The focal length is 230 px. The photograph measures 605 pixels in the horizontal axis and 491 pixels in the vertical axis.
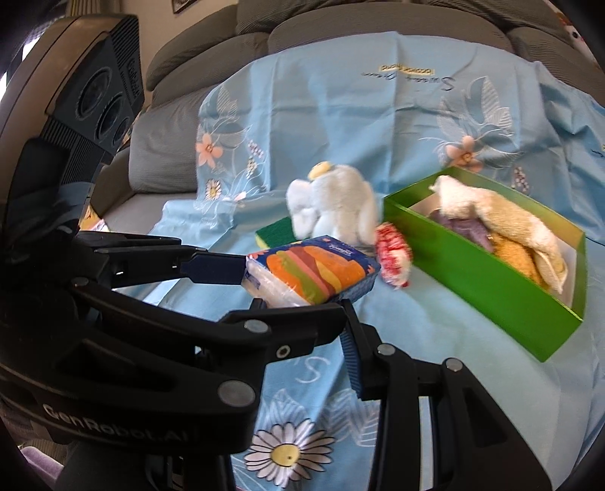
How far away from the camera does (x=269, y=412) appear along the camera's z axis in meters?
0.158

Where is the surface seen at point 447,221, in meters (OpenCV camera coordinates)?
(0.160, -0.028, 0.223)

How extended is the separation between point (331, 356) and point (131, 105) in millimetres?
238

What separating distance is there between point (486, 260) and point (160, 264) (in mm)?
249

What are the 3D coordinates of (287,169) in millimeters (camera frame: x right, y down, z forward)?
(-34, -164, 473)

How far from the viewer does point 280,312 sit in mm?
73

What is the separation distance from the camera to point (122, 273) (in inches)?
3.34

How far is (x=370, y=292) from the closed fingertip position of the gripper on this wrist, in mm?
139

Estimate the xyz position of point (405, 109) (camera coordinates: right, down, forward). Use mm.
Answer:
(174, -235, 318)

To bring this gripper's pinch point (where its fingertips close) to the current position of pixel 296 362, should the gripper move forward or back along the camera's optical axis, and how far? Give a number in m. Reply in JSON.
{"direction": "forward", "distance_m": 0.068}

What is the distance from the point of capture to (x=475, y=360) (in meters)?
0.151

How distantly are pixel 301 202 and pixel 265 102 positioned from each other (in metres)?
0.323

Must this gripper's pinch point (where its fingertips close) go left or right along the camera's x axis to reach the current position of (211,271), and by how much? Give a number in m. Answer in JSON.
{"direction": "left", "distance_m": 0.054}

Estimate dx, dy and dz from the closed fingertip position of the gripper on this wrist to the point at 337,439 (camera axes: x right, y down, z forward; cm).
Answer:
(2.5, 11.2, 0.3)

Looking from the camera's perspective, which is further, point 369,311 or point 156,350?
point 369,311

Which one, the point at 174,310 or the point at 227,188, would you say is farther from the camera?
the point at 227,188

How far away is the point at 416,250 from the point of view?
0.816 feet

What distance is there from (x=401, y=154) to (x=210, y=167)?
17.77 inches

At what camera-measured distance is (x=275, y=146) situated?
457 millimetres

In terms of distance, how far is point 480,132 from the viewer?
0.870 ft

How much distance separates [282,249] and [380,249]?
0.450ft

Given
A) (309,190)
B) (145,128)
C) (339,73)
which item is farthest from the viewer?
(145,128)

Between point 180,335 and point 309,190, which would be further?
point 309,190

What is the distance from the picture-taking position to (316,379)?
17.8cm

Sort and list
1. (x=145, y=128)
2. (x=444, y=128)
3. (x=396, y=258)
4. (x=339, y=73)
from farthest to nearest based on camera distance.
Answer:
(x=145, y=128)
(x=339, y=73)
(x=444, y=128)
(x=396, y=258)

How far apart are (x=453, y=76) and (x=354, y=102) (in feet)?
0.657

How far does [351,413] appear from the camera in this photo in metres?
0.145
